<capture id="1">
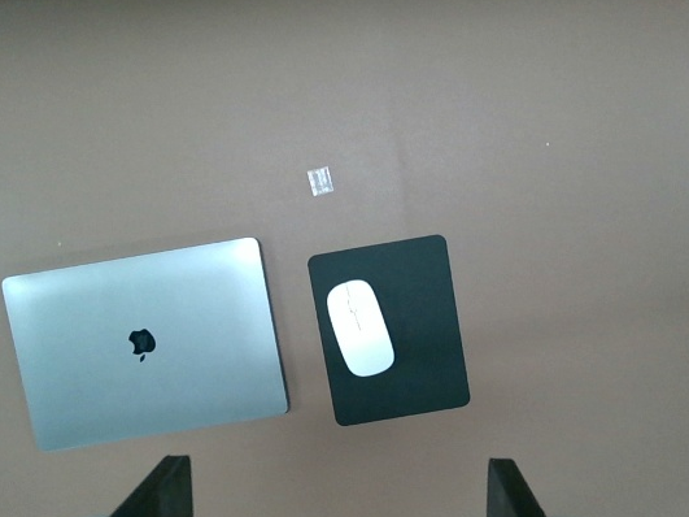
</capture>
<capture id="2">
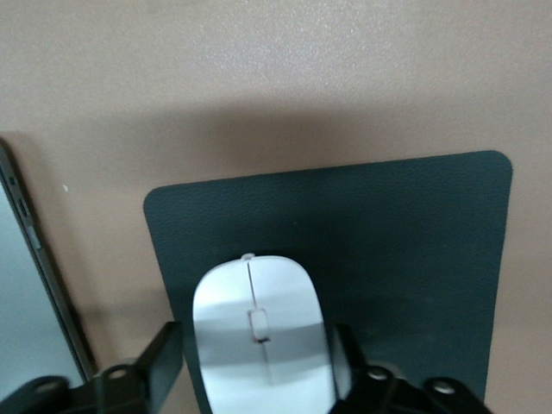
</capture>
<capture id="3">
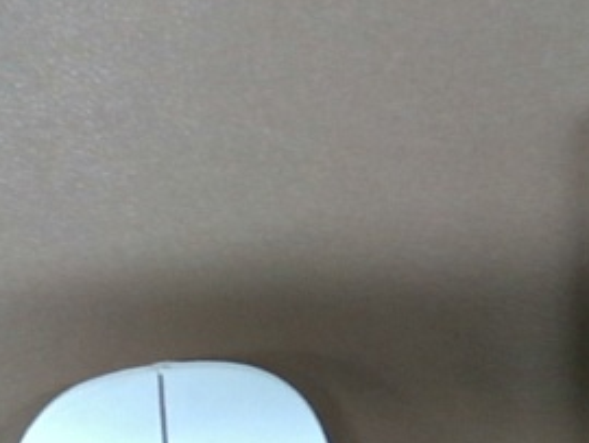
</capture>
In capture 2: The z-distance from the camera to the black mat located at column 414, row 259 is sixteen centimetres.
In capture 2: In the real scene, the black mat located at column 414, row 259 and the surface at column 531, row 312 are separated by seven centimetres, point to point.
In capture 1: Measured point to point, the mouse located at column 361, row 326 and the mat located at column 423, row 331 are seven centimetres apart.
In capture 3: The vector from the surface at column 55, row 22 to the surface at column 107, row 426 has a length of seven centimetres.
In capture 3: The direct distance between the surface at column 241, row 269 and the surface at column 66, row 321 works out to three centimetres.
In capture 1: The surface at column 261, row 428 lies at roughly sixty-one centimetres from the camera.
